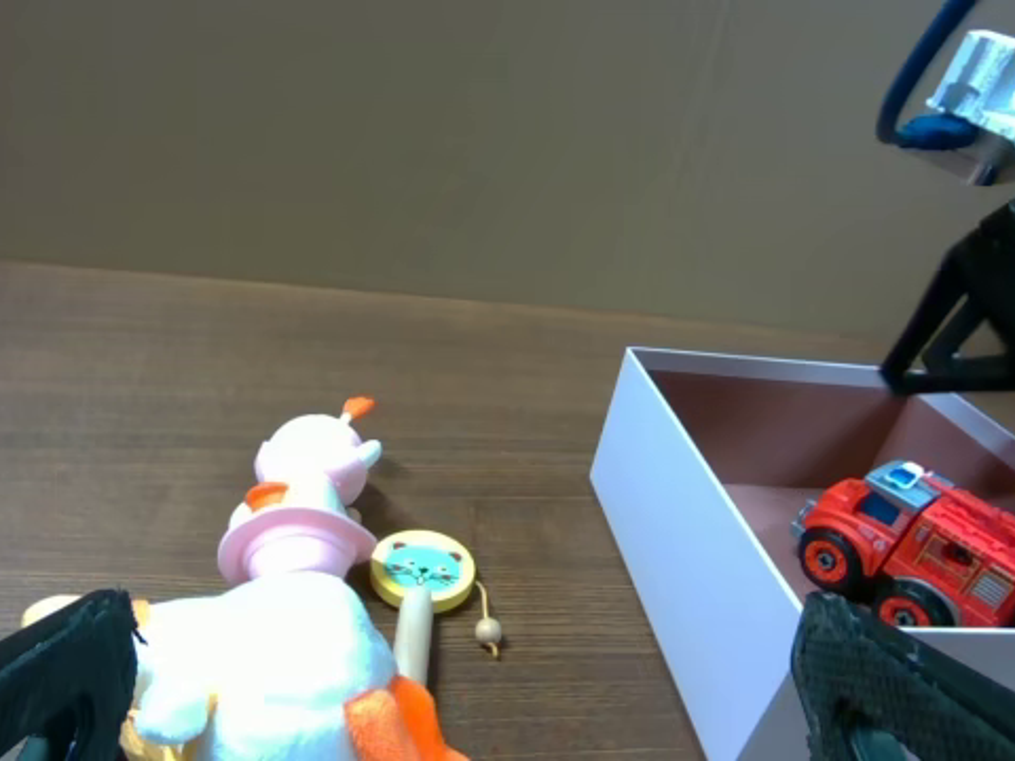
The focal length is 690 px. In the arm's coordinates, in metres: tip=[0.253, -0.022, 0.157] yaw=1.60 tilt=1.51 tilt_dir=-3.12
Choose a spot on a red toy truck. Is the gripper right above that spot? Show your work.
Red toy truck: at (912, 546)
Where the gripper would land: below the image
Offset right in the image ~ 0.235 m
Offset up in the image ~ 0.180 m
Image right, in the arm's axes = (cos(yaw), sin(yaw)) = (cos(1.60), sin(1.60)) = (-0.029, 1.000)
Image up, in the arm's axes = (-sin(yaw), cos(yaw)) = (-1.000, -0.029)
Move = offset right * image right + offset up * image up = 0.235 * (-0.029, 1.000) + 0.180 * (-1.000, -0.029) = (-0.187, 0.230) m
Target = tip + move = (0.253, -0.022) + (-0.187, 0.230) = (0.066, 0.208) m
Length of the move = sqrt((-0.187)**2 + 0.230**2) = 0.296 m
Lined up (within 0.02 m)? 0.296 >= 0.02, so no
